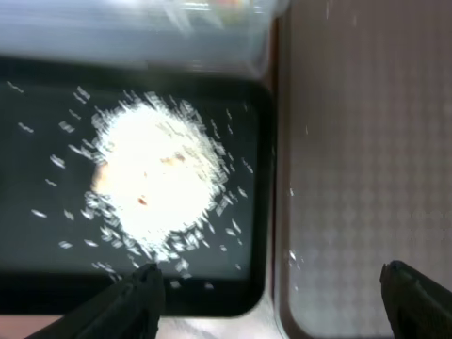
I need to move sideways to line up with the black tray located at <24, 274>, and the move is 0.202 m left.
Along the tool axis, the black tray located at <24, 274> sits beyond the tool tip by 0.113 m.
